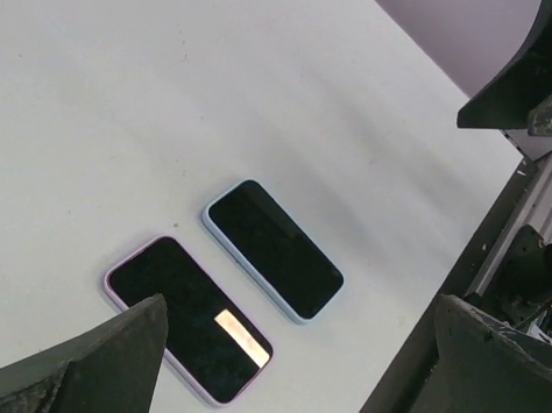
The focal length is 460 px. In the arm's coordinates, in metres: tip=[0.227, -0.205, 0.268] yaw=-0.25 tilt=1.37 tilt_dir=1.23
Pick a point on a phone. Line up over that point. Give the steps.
Phone: pixel (214, 349)
Spot straight below the gripper: (171, 411)
Error right in the image ≈ 0.029 m
Error up in the image ≈ 0.051 m
Image right, in the arm's axes = (cos(yaw), sin(yaw)) = (cos(-0.25), sin(-0.25)) = (0.969, -0.247)
Image up, in the arm's axes = (-sin(yaw), cos(yaw)) = (0.247, 0.969)
Move = error right × image right + error up × image up = 0.029 × (0.969, -0.247) + 0.051 × (0.247, 0.969) = (0.041, 0.042) m
New position = tip + move = (0.227, -0.205) + (0.041, 0.042) = (0.268, -0.163) m
Length of the move = √(0.041² + 0.042²) = 0.059 m
Lined up already (within 0.02 m)? 0.059 ≥ 0.02, so no
